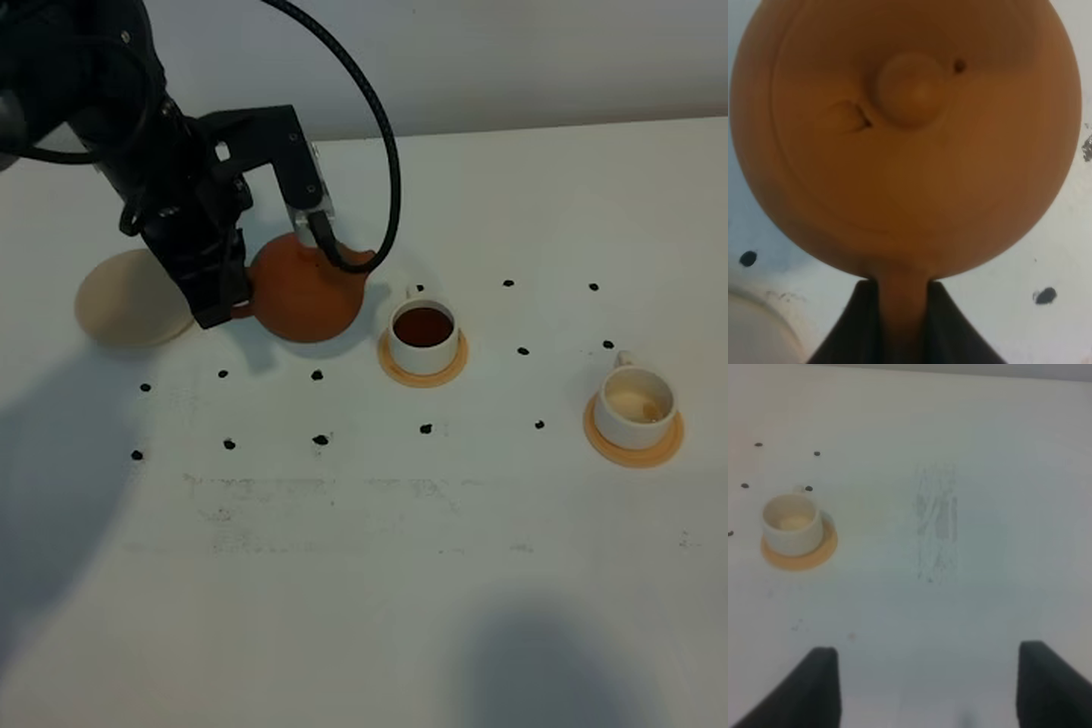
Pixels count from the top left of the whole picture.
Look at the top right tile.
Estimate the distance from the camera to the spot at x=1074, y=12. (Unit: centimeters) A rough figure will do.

17 cm.

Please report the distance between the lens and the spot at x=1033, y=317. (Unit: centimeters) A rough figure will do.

20 cm.

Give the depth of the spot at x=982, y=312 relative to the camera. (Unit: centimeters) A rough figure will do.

20 cm.

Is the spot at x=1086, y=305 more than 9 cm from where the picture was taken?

Yes.

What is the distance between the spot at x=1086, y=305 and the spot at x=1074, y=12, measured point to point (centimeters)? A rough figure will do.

14 cm.

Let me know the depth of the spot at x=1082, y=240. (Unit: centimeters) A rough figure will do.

19 cm.

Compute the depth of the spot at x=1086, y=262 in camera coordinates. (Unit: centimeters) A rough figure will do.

19 cm.

